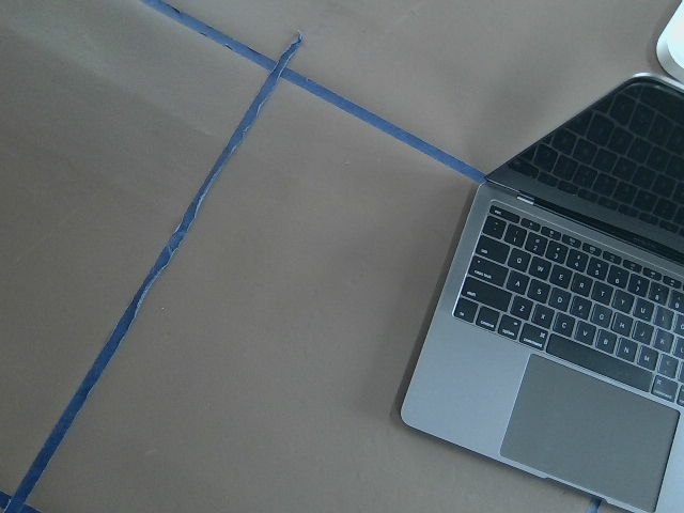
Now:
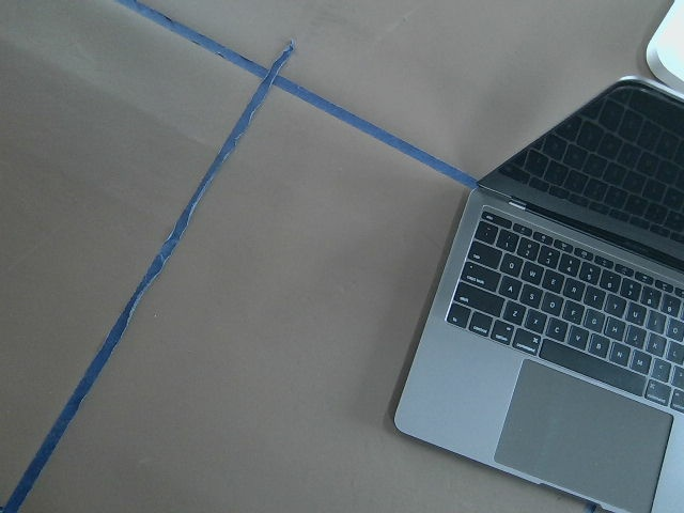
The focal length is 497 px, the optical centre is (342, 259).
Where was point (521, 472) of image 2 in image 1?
[526, 467]
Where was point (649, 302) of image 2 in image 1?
[656, 298]
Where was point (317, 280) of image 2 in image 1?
[325, 273]
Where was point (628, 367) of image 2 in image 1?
[635, 362]
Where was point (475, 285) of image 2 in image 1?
[482, 280]
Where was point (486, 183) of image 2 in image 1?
[495, 177]
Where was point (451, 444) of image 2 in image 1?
[457, 437]
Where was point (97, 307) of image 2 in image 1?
[105, 298]
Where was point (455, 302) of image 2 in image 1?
[463, 297]
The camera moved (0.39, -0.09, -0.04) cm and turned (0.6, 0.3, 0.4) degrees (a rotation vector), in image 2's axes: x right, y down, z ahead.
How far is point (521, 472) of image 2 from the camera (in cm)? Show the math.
Same point in image 1: (526, 467)
Lens distortion: small
With the camera's turn undone = (526, 467) rotated by (-0.6, -0.3, -0.4) degrees = (525, 471)
Shift in x = 525 - 521 = 4 px, too small to triangulate
Depth by eye: about 39.4 cm
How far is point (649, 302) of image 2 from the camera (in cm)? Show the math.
Same point in image 1: (656, 298)
Lens distortion: small
With the camera's turn undone = (656, 298) rotated by (-0.6, -0.3, -0.4) degrees = (653, 301)
Shift in x = 653 - 649 = 4 px, too small to triangulate
Depth by eye: about 42.8 cm
